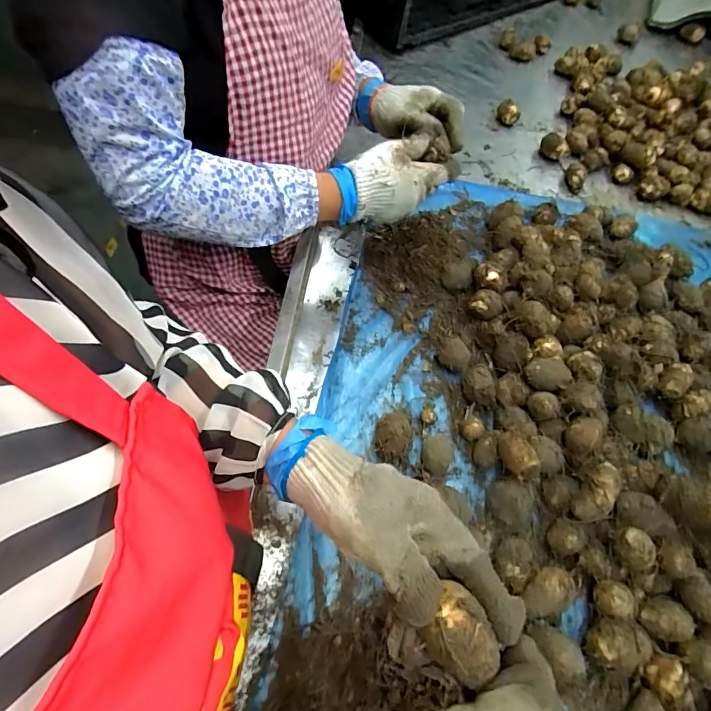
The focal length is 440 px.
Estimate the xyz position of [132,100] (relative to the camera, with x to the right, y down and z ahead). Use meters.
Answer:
(-0.189, -0.215, 0.377)

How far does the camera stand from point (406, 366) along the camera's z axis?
1.842 ft

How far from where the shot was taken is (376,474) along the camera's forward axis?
293 mm

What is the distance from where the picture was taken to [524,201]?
73.6 centimetres

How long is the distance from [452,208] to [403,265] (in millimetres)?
168

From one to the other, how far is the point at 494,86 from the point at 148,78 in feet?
2.628

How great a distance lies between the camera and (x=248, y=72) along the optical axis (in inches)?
16.84

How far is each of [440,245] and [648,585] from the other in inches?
18.65

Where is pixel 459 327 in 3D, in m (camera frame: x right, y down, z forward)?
(0.141, -0.037, 0.589)

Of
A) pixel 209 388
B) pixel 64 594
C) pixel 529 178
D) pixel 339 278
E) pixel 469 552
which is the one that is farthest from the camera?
pixel 529 178

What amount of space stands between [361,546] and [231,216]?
1.172 feet

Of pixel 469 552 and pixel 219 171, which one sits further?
pixel 219 171

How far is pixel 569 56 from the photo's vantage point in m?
0.931

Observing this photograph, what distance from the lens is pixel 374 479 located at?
0.288m

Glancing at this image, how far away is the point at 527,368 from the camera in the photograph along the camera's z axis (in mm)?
505

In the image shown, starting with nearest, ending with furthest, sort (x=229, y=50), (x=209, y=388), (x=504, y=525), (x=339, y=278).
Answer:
1. (x=209, y=388)
2. (x=229, y=50)
3. (x=504, y=525)
4. (x=339, y=278)

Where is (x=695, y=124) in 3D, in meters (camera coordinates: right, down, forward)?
(0.623, -0.421, 0.815)

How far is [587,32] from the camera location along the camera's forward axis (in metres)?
1.097

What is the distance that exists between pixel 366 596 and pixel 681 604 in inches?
11.89

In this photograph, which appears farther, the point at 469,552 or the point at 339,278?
the point at 339,278

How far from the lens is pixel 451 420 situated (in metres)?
0.528

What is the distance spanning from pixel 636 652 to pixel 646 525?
113 millimetres

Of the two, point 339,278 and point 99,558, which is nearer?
point 99,558
